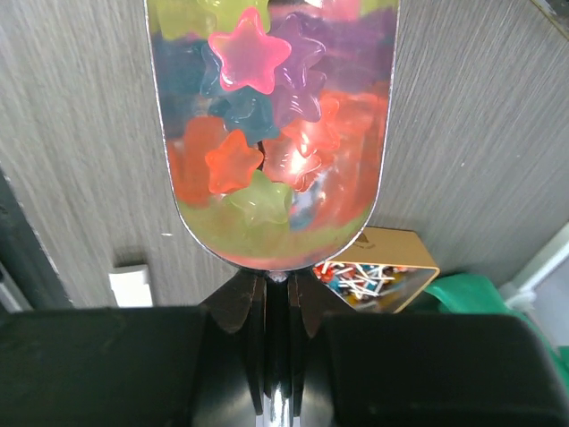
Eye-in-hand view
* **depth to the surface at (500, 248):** 0.471 metres
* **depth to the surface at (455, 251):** 0.447 metres
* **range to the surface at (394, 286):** 0.423 metres
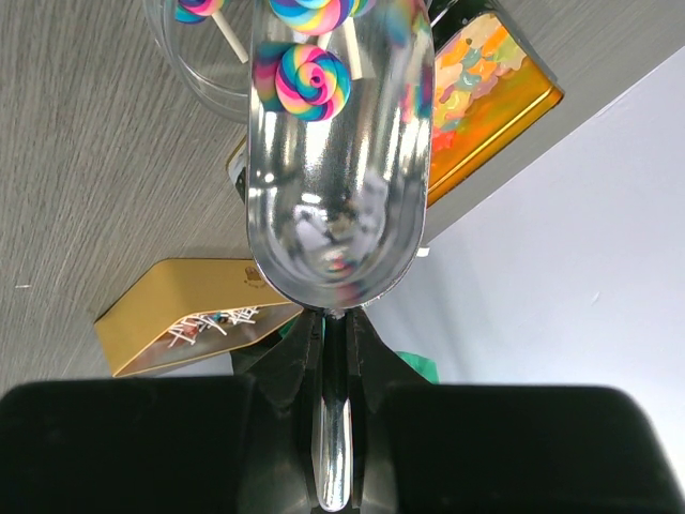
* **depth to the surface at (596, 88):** 0.474 metres
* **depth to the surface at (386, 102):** 0.130 metres
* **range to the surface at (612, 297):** 0.580 metres
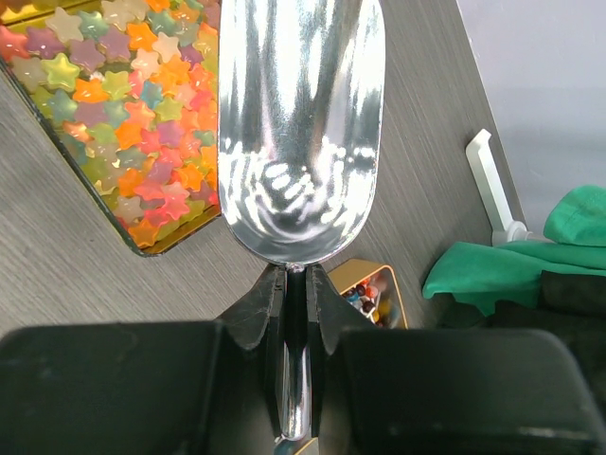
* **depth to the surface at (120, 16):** 0.265 metres
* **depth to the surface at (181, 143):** 0.291 metres
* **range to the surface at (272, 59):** 0.123 metres
